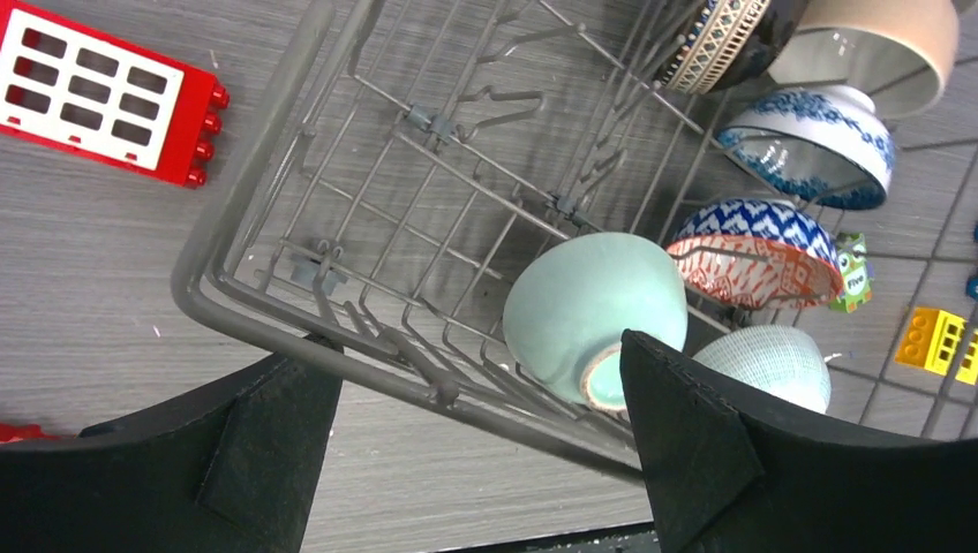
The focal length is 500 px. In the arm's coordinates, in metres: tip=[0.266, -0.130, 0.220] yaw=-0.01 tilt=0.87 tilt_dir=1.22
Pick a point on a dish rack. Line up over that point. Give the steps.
Dish rack: at (368, 252)
Going straight down, the gripper lands at: (374, 288)
Error right in the image ≈ -0.003 m
Error up in the image ≈ 0.024 m
Image right, in the arm's axes = (cos(yaw), sin(yaw)) = (cos(-0.01), sin(-0.01)) = (1.000, -0.010)
Image up, in the arm's axes = (-sin(yaw), cos(yaw)) = (0.010, 1.000)
Move = error right * image right + error up * image up = -0.003 * (1.000, -0.010) + 0.024 * (0.010, 1.000) = (-0.003, 0.024) m
New position = tip + move = (0.266, -0.130) + (-0.003, 0.024) = (0.263, -0.106) m
Length of the move = sqrt((-0.003)^2 + 0.024^2) = 0.024 m
Lined up to begin with (within 0.02 m)? 0.024 >= 0.02, so no
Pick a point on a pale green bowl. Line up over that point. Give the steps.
Pale green bowl: at (599, 288)
Going straight down, the gripper lands at: (374, 288)
Error right in the image ≈ 0.104 m
Error up in the image ≈ 0.005 m
Image right, in the arm's axes = (cos(yaw), sin(yaw)) = (cos(-0.01), sin(-0.01)) = (1.000, -0.010)
Image up, in the arm's axes = (-sin(yaw), cos(yaw)) = (0.010, 1.000)
Move = error right * image right + error up * image up = 0.104 * (1.000, -0.010) + 0.005 * (0.010, 1.000) = (0.104, 0.004) m
New position = tip + move = (0.266, -0.130) + (0.104, 0.004) = (0.370, -0.126) m
Length of the move = sqrt(0.104^2 + 0.004^2) = 0.104 m
Lined up to begin with (within 0.02 m)? 0.104 >= 0.02, so no
